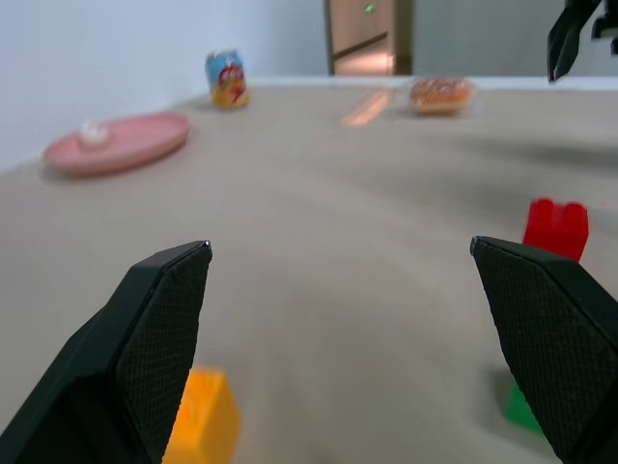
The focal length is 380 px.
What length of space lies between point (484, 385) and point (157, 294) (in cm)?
15.9

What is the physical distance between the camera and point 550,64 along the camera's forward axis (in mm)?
285

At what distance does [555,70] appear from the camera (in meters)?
0.282

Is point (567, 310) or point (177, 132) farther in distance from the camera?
point (177, 132)

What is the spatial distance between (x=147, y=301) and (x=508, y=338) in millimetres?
76

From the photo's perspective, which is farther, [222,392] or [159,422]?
[222,392]

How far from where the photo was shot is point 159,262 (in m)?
0.080

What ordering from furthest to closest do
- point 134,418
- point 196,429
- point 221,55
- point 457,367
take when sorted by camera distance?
point 221,55
point 457,367
point 196,429
point 134,418

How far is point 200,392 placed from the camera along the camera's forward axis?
0.474ft

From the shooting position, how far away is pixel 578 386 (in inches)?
2.48

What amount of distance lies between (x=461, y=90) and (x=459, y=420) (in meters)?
0.447

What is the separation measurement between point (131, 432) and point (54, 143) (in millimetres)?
571

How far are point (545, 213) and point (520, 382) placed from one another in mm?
177

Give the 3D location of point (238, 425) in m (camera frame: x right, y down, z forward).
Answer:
(-0.030, 0.084, 0.163)

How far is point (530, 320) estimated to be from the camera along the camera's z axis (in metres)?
0.076

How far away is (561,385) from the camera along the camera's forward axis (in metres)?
0.067

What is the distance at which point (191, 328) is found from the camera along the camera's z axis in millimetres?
85

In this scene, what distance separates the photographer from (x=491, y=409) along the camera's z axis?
0.161 meters

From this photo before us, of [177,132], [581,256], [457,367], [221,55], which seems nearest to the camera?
[457,367]

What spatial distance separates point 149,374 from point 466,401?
0.148 metres

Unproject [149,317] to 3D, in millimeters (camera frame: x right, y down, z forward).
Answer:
(-28, 15, 66)

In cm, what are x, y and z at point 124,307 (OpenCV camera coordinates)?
(-3.2, 1.3, 6.6)

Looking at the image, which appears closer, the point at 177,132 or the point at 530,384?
the point at 530,384
